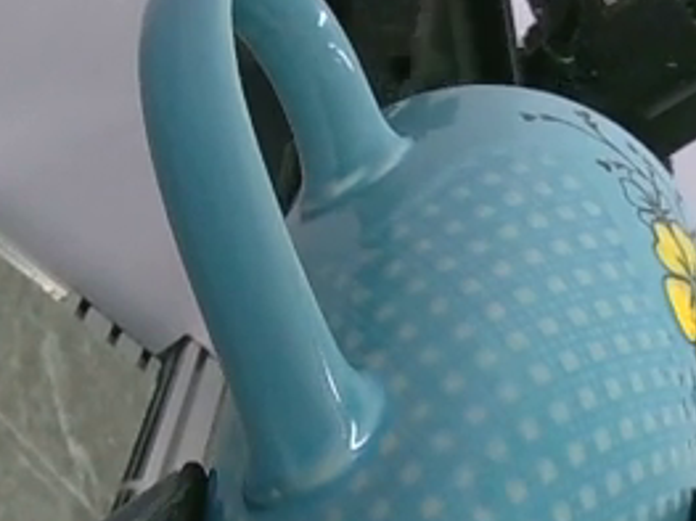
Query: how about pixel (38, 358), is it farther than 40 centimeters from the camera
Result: yes
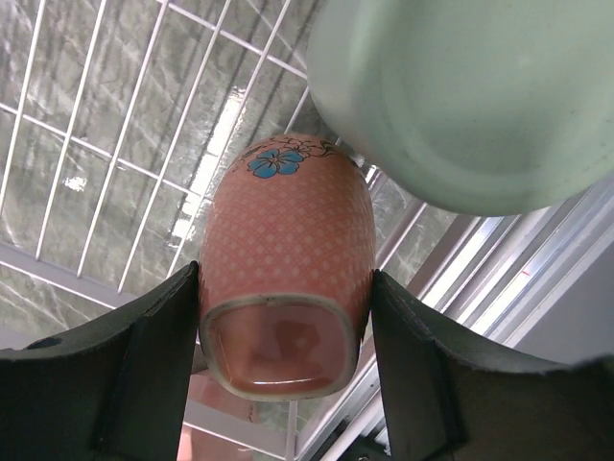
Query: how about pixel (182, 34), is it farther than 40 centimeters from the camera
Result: no
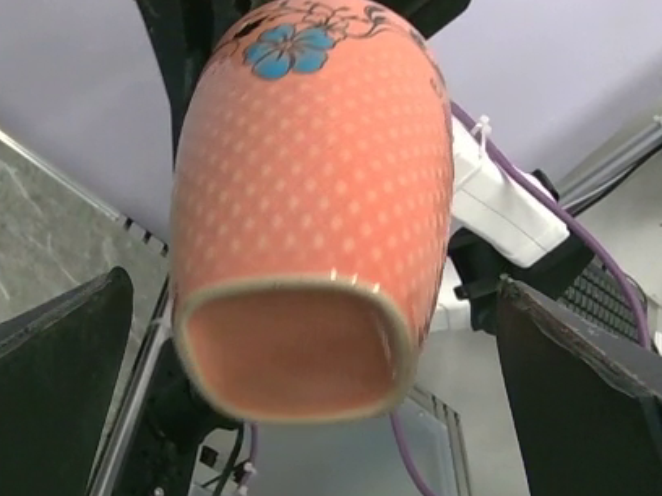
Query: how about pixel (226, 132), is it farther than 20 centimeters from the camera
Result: no
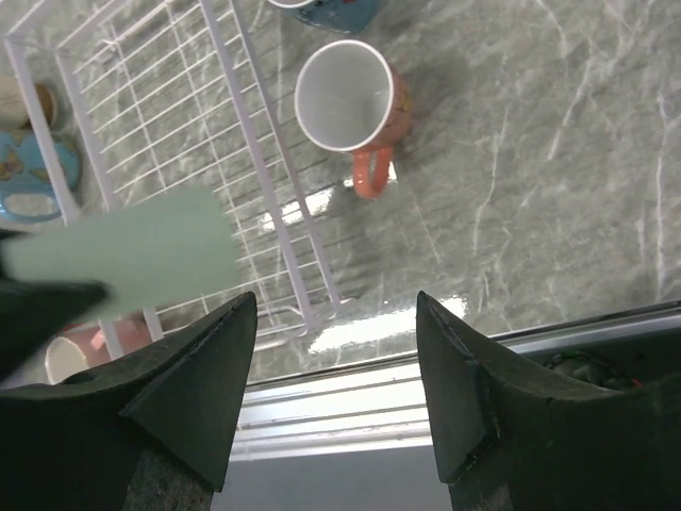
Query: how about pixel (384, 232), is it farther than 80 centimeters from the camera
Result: no
